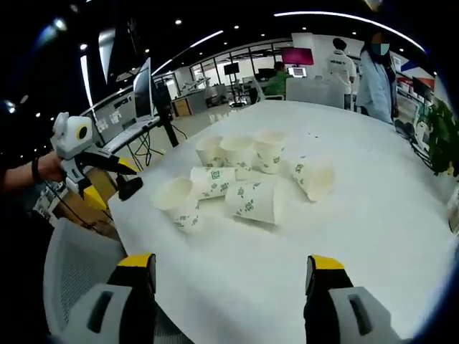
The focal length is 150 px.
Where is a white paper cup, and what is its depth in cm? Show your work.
Pixel: (257, 201)
Edge pixels: (251, 219), (258, 182)
Size in pixels = √((258 - 251)² + (219 - 182)²) = 38 px
Physical size ≈ 5.7 cm
Distance from the camera = focal length · physical size / size in pixels = 150 · 5.7 / 38 = 22.5 cm
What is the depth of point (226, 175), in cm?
28.1
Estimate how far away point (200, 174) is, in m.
0.281
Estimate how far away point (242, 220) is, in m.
0.264
